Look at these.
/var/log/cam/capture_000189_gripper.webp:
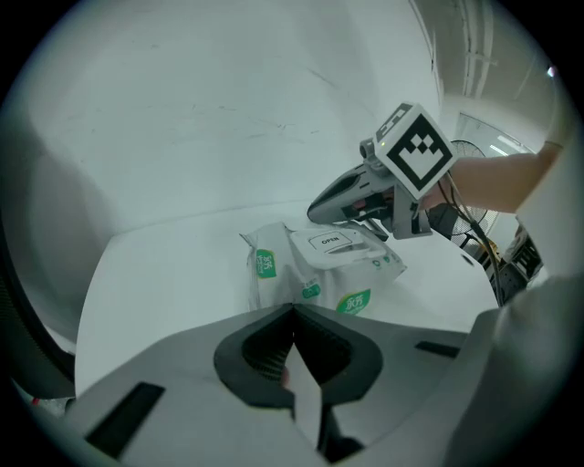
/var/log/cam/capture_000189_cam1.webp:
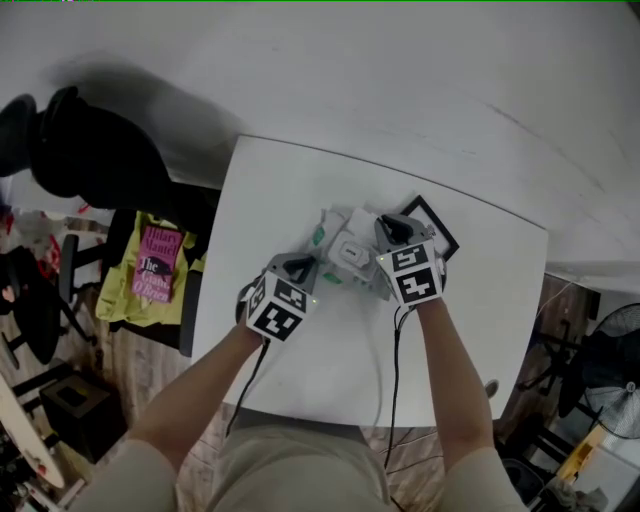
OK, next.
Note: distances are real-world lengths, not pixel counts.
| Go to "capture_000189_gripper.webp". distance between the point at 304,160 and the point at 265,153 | 10.5 centimetres. |
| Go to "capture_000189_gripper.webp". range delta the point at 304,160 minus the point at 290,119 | 7.6 centimetres. |
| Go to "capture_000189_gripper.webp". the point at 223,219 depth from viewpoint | 23.8 centimetres. |
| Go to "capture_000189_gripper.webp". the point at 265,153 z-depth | 24.9 centimetres. |
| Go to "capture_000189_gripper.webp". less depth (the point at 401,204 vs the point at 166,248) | The point at 401,204. |
